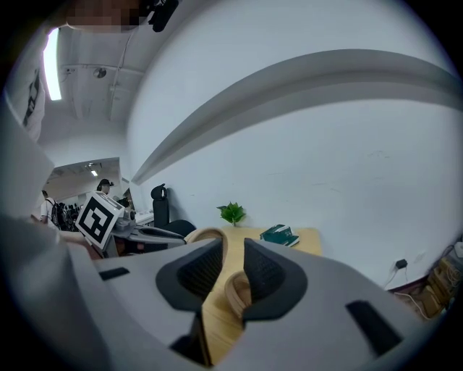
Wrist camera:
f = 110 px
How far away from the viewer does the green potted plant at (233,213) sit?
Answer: The depth is 0.683 meters.
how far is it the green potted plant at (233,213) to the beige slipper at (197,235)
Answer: approx 0.461 meters
